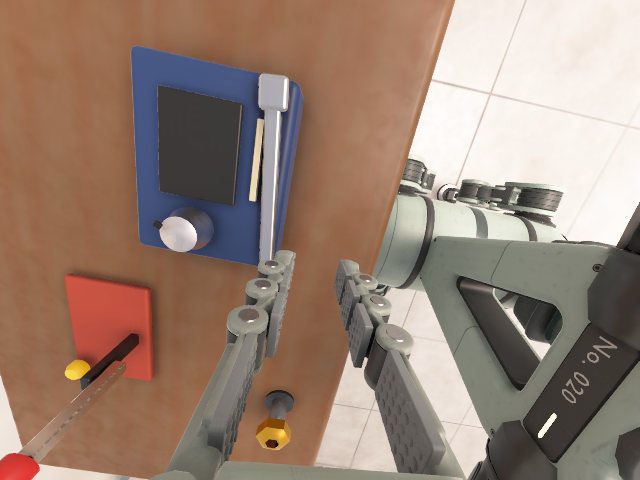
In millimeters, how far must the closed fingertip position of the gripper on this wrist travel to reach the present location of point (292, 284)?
207

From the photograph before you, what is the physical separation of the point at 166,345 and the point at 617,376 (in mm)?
543

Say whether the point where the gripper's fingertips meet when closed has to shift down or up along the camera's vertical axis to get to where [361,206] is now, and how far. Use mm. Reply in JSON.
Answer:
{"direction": "up", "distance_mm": 71}

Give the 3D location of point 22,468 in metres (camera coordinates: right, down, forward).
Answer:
(-0.261, 0.201, 0.206)

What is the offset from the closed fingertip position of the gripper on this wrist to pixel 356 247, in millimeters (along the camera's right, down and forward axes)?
(54, -17, 180)

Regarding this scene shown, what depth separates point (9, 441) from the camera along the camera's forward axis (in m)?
0.825

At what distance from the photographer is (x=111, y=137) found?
287 millimetres

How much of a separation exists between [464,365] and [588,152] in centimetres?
125.4

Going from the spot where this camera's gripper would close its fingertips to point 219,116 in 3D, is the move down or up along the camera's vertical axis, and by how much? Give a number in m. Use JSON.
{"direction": "up", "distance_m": 0.145}

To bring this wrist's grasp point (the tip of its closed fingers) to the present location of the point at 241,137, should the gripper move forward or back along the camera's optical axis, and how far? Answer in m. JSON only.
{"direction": "forward", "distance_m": 0.086}

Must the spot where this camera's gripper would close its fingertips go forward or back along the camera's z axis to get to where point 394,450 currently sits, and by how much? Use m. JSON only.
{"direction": "back", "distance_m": 0.076}

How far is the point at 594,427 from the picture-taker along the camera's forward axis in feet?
0.689

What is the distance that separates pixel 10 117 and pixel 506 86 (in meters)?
1.370

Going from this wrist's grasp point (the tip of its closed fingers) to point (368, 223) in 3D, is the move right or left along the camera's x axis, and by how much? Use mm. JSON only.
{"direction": "right", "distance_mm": 68}

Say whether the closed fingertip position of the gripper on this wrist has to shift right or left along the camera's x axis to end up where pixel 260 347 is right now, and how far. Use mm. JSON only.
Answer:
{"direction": "left", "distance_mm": 20}

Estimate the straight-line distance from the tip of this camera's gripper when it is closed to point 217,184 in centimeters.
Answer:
16.5

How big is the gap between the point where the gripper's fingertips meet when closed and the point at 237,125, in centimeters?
17.6

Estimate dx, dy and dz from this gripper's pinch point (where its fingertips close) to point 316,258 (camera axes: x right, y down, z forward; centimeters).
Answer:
(-0.2, -0.1, 18.6)

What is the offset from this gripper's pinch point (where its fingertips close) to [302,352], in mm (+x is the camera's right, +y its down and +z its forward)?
(-26, 158, 239)

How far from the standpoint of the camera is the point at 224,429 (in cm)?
5.2
